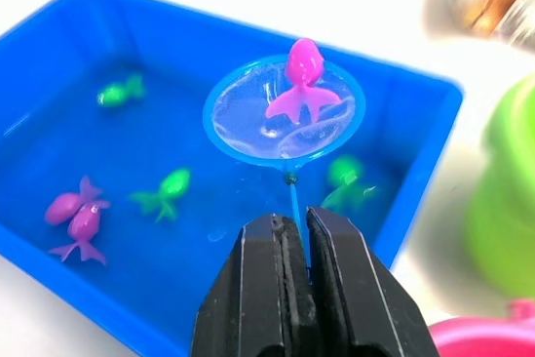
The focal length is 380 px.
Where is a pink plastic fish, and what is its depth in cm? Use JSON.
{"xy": [306, 61], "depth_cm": 18.1}
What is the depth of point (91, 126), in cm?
29.8
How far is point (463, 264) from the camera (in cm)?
21.6
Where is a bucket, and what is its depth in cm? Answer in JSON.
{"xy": [526, 220], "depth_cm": 15.2}
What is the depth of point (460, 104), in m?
0.20
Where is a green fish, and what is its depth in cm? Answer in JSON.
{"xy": [173, 186], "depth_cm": 24.0}
